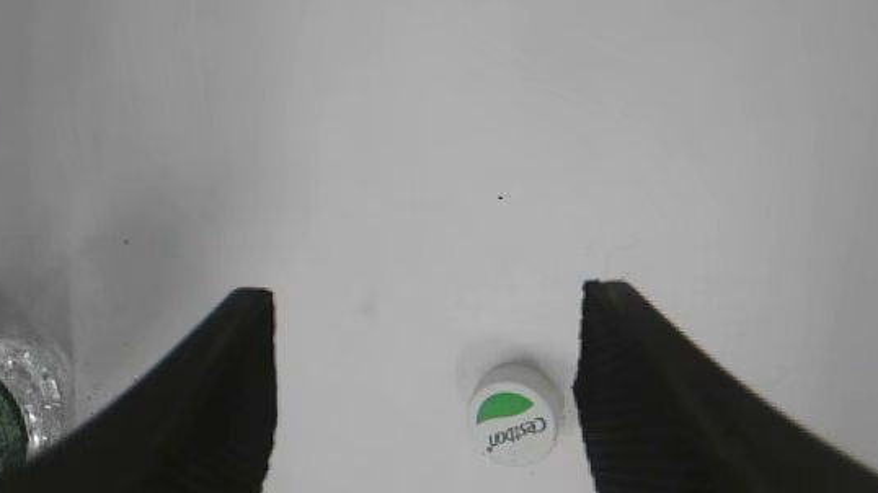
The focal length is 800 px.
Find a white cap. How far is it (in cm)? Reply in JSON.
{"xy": [514, 408], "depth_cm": 26.0}
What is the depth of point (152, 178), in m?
0.31
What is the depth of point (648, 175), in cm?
25.1
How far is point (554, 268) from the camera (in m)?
0.27
